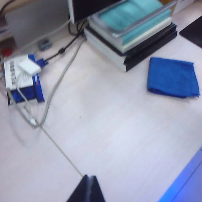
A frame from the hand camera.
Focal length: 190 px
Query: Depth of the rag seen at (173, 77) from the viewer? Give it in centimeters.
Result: Around 63.3 centimeters.
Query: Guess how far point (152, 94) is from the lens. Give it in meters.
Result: That's 0.609 meters.
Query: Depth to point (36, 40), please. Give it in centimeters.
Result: It's roughly 66.6 centimeters from the lens.
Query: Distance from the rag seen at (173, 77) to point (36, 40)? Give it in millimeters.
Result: I get 481 millimeters.
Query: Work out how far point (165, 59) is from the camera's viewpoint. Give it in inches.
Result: 26.5 inches from the camera.
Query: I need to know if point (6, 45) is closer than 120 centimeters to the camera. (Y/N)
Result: Y
